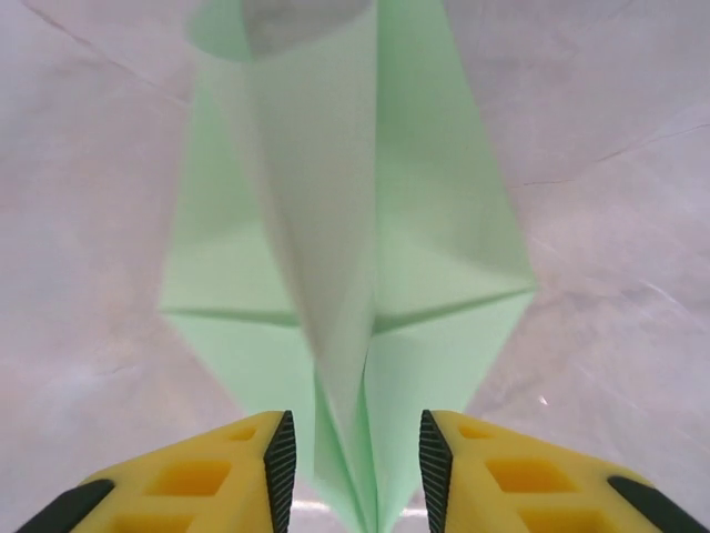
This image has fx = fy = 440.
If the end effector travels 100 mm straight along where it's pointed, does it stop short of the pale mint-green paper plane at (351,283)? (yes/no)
No.
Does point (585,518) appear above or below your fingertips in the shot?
Below.
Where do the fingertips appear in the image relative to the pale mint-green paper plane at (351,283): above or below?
Below.
